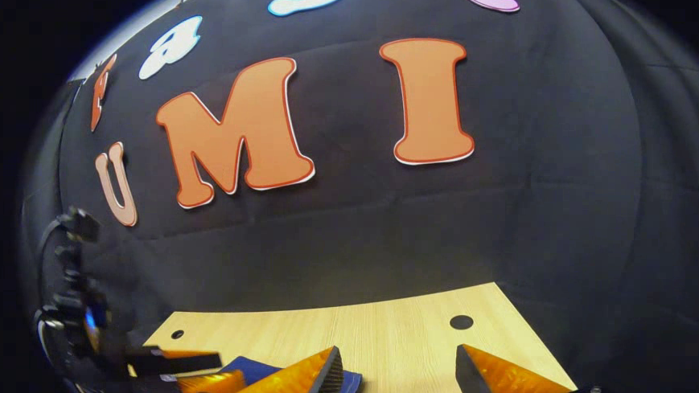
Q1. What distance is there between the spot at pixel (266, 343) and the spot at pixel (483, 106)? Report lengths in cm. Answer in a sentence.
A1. The distance from the spot at pixel (266, 343) to the spot at pixel (483, 106) is 79.7cm.

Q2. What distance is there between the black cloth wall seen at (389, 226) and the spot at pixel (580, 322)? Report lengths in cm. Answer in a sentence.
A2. The distance from the black cloth wall seen at (389, 226) to the spot at pixel (580, 322) is 55.6cm.

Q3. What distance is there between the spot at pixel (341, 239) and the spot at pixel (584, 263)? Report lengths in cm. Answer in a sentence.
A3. The distance from the spot at pixel (341, 239) to the spot at pixel (584, 263) is 56.1cm.

